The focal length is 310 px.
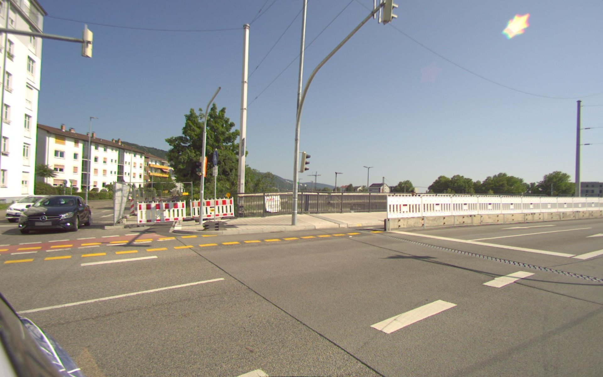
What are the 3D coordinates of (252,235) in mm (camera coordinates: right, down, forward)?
(-1625, 1733, 11566)

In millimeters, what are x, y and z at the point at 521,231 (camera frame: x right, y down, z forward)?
(9712, 1853, 13532)

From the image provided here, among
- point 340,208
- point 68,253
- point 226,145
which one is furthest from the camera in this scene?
point 226,145

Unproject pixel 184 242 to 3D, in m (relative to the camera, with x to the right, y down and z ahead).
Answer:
(-3.64, 1.72, 10.15)

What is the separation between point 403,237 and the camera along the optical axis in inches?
454

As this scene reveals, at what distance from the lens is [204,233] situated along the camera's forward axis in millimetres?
11296

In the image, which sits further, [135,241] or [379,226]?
[379,226]

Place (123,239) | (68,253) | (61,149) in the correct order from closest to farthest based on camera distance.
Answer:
(68,253) → (123,239) → (61,149)

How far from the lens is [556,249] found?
8801mm

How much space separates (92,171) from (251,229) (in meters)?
75.8

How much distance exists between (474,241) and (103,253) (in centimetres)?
1124

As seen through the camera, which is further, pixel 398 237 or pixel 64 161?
pixel 64 161

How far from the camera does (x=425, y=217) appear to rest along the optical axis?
14394 mm

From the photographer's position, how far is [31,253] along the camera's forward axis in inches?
319

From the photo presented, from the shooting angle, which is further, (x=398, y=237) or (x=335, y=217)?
(x=335, y=217)

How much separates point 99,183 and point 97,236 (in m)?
75.7

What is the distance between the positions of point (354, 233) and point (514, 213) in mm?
11565

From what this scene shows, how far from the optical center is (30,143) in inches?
1278

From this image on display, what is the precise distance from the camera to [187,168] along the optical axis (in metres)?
31.0

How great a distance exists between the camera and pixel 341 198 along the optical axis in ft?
67.9

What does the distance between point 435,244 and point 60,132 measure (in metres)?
84.0

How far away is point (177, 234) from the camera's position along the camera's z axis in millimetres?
11547

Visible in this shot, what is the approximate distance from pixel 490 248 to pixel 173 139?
31346mm
